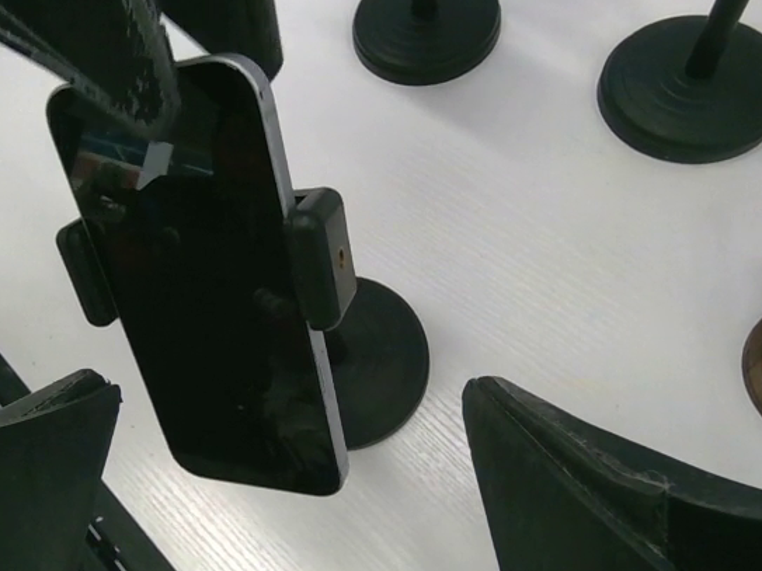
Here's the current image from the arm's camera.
Would the fingertips end up beyond the phone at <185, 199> if the gripper moved forward exactly 2cm?
=> no
Does the low stand at <379, 354> need to move down or up in the image so that it reaches the phone?
=> up
If the phone stays put, which way does the low stand at <379, 354> go to reach it, right or left?
=> left
With the black base plate at <689, 121> as reference, answer right or left: where is the phone in the image?
=> left
If the phone were pushed to the black base plate at <689, 121>, would it move closer to the viewer or farther from the viewer?
=> farther
do the fingertips overshoot the low stand at <379, 354> when the gripper goes 6cm forward?
=> no
which way does the black base plate at <689, 121> move in the image to get to the low stand at <379, 354>, up or down?
=> down
